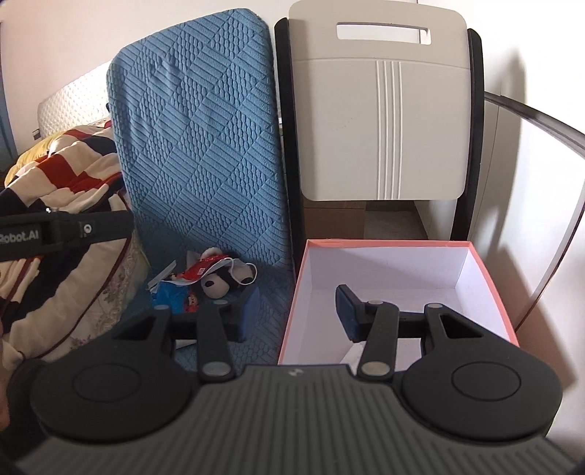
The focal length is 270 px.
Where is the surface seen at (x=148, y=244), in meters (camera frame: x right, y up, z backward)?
(-0.349, -0.043, -0.565)

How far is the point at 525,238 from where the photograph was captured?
371 millimetres

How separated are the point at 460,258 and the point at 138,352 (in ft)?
1.67

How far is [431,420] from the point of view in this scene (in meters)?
0.04

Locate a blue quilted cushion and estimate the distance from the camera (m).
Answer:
(197, 146), 0.447 m

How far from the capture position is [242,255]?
0.55m

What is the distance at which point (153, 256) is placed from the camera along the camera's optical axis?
579 mm

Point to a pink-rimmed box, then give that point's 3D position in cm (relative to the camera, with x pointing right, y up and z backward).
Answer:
(490, 289), at (29.4, -9.6, -32.8)

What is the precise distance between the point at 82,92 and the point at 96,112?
210 mm

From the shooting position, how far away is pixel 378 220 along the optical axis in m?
1.28

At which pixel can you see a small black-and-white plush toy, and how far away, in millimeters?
(223, 280), 509 millimeters

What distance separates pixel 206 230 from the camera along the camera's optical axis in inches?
21.04

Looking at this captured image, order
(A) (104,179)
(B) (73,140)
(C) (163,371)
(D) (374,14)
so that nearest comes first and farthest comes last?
(C) (163,371)
(D) (374,14)
(A) (104,179)
(B) (73,140)

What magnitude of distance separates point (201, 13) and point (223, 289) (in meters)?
1.29

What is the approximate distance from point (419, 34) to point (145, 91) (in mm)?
492

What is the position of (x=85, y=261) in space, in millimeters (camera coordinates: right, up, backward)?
(-420, -70, -413)

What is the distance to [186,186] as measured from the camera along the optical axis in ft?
1.60

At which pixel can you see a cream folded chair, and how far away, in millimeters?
(380, 121), 387 millimeters

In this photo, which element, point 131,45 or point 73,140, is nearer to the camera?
point 131,45

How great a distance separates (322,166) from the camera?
1.420ft

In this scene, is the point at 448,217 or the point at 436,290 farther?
the point at 448,217
